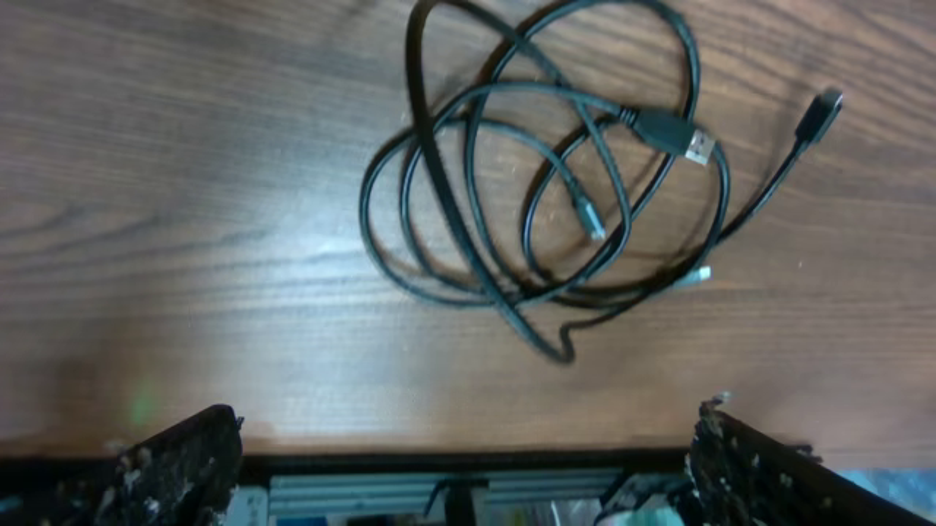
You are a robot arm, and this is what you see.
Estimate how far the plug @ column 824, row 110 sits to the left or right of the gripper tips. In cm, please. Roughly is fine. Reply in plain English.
I'd say 17 centimeters to the right.

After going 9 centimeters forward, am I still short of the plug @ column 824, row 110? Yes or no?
Yes

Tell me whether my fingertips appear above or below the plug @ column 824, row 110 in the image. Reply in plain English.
The fingertips appear below the plug @ column 824, row 110 in the image.

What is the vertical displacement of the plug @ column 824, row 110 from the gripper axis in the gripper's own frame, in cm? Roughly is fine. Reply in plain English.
Looks like 4 centimeters up.

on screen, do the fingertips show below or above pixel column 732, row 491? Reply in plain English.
The fingertips appear above pixel column 732, row 491 in the image.

